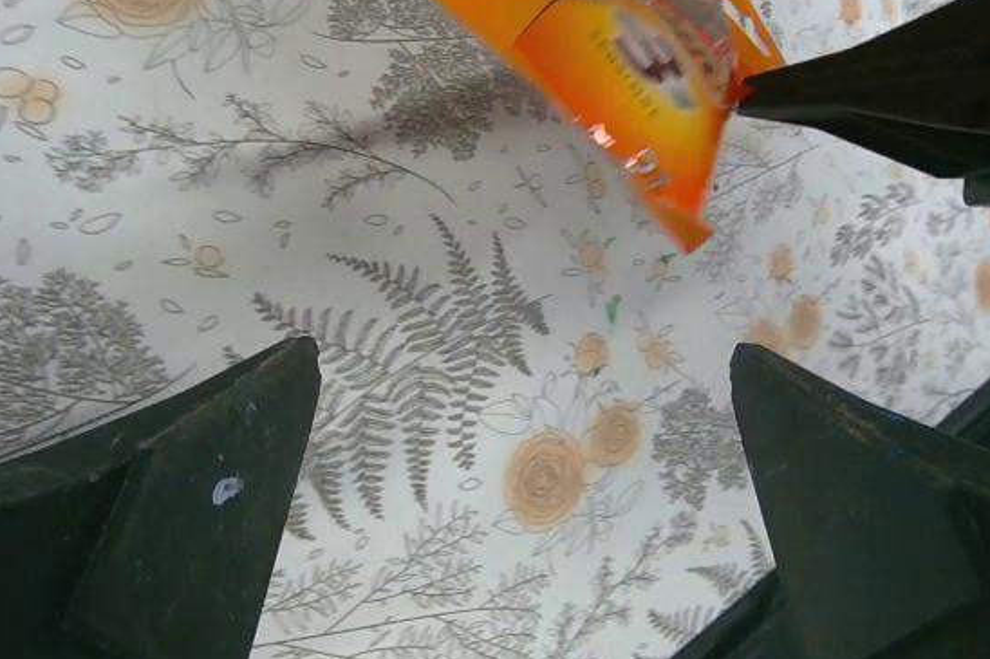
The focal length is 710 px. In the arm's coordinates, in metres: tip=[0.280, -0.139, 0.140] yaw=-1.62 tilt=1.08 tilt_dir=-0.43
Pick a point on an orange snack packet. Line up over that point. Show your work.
Orange snack packet: at (645, 62)
Spot straight below the gripper: (331, 346)
Gap right in the image ≈ 0.028 m
Gap up in the image ≈ 0.067 m
Image right, in the arm's axes = (cos(yaw), sin(yaw)) = (cos(-1.62), sin(-1.62)) = (-0.049, -0.999)
Image up, in the arm's axes = (-sin(yaw), cos(yaw)) = (0.999, -0.049)
Move = gap right * image right + gap up * image up = 0.028 * (-0.049, -0.999) + 0.067 * (0.999, -0.049) = (0.066, -0.031) m
Target = tip + move = (0.280, -0.139) + (0.066, -0.031) = (0.346, -0.170) m
Length of the move = sqrt(0.066^2 + (-0.031)^2) = 0.073 m
Lined up to begin with (within 0.02 m)? 0.073 >= 0.02, so no
